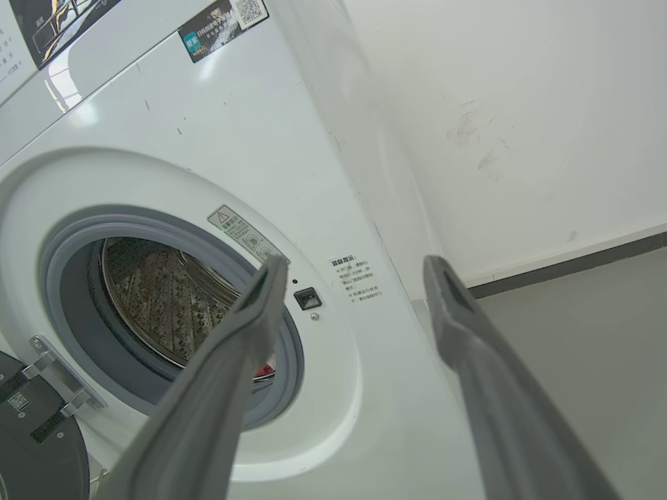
sensor-to-point (267,39) distance (inches): 9.1
point (599,263) depth value (inches): 33.3
point (580,28) distance to camera (inches): 25.7
additional distance point (86,466) beyond point (383,200) (inches): 6.3
point (395,352) depth estimate (inches): 13.2
point (331,445) camera distance (inches): 17.3
d(point (599,263), point (331,445)) (inches): 32.9
point (580,28) distance from point (267,39) (inches): 30.0
